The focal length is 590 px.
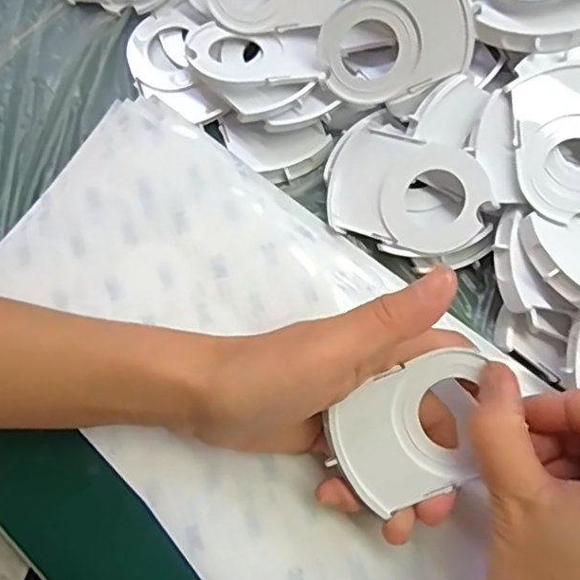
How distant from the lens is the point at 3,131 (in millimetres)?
325

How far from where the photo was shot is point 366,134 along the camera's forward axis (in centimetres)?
30.7

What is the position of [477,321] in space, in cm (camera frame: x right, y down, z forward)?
(9.7, 1.6, 30.6)

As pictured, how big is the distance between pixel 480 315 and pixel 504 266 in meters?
0.033

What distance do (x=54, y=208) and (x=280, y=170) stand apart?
0.123 metres

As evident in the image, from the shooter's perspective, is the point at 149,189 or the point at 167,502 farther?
the point at 149,189

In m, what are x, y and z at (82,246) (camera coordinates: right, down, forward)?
(-0.108, -0.023, 0.306)

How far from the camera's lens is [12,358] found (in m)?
0.239

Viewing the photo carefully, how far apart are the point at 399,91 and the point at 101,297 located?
189mm

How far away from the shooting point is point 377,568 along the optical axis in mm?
266

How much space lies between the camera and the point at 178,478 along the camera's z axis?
279 mm

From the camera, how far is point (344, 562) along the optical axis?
267mm

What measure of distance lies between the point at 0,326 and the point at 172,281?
0.088 meters

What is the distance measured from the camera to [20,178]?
324 millimetres

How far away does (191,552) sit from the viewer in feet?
0.879

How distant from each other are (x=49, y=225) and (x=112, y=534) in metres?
0.158

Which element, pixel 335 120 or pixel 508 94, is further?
pixel 335 120

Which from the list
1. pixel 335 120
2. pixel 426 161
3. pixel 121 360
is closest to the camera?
pixel 121 360

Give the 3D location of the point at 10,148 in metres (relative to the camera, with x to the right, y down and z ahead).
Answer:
(-0.155, -0.079, 0.324)

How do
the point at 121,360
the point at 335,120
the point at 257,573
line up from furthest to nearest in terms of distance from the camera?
the point at 335,120, the point at 257,573, the point at 121,360

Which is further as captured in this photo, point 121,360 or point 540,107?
point 540,107

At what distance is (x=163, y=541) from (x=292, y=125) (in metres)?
0.220

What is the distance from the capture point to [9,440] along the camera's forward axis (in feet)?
0.926
